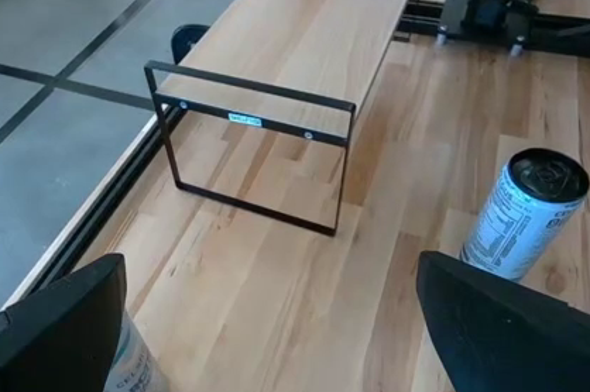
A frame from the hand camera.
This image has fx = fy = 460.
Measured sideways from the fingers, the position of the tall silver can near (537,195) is 20.9 centimeters right.
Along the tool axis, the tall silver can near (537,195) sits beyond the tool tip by 21.2 centimeters.
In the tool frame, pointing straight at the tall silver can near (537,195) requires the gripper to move down.
